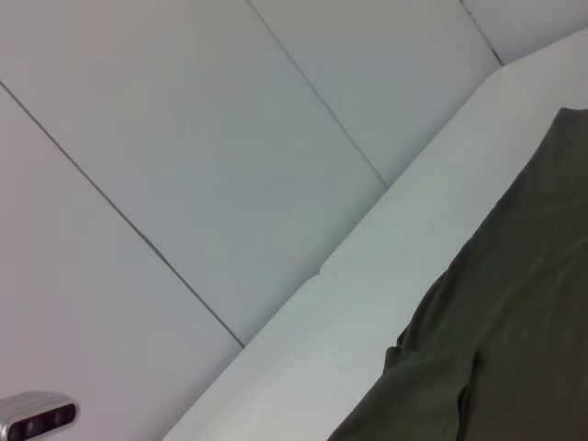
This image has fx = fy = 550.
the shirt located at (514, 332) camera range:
17.5 inches
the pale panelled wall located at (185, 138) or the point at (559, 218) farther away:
the pale panelled wall located at (185, 138)
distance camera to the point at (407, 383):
18.7 inches
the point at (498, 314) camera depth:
18.8 inches
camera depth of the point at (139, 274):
31.1 inches
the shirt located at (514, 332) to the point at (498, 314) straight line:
1.3 inches
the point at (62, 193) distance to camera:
29.5 inches
